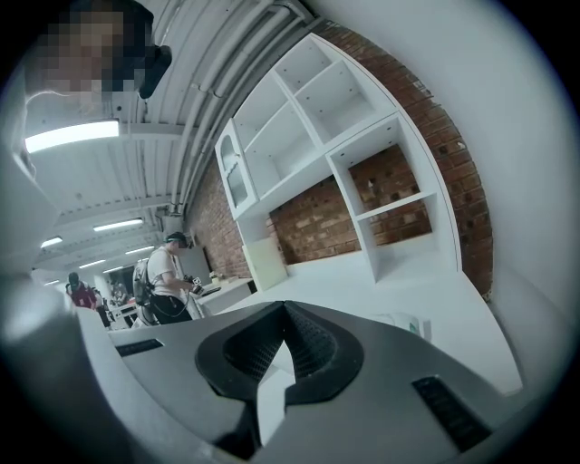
Input: Pixel 366,283 further away than pixel 209,187?
Output: no
Input: In three-dimensional space, how far apart are pixel 257,204 and pixel 209,187? Tell me briefly.
Output: Roughly 1512 mm.
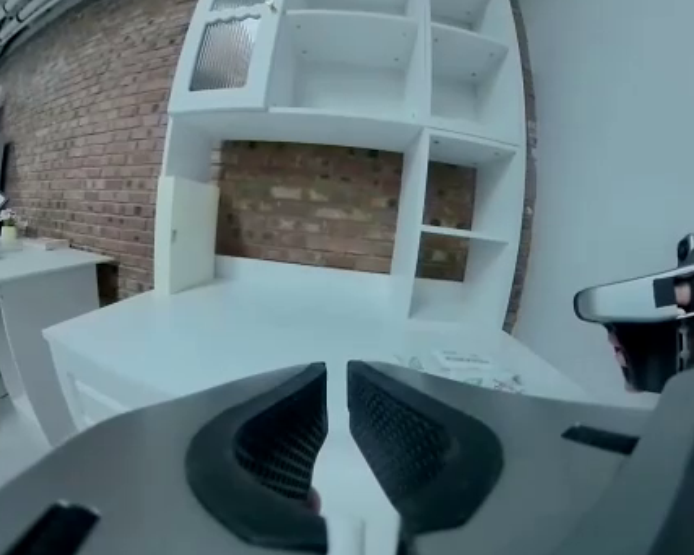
Input: Pixel 431,184 further away than pixel 249,101?
Output: yes
Input: In three-dimensional space, how far apart are pixel 543,223 and pixel 431,184? Tell me briefly.
Output: Roughly 494 mm.
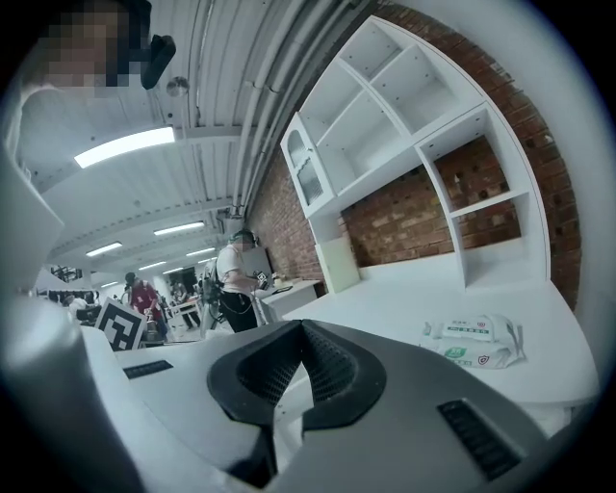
Input: Pixel 276,171 further away than pixel 400,233?
Output: yes
Input: In three-dimensional space, how far apart are pixel 201,244 and pixel 279,168? Tell me briefly.
Output: Roughly 3251 mm.
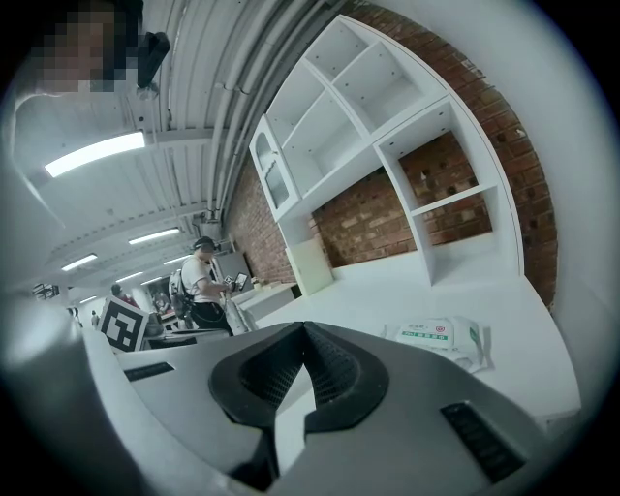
Input: Pixel 380,138 further away than pixel 418,316?
Output: yes
Input: In three-dimensional space, how far apart are pixel 238,253 and pixel 380,138? Tell me briefly.
Output: Roughly 2675 mm.
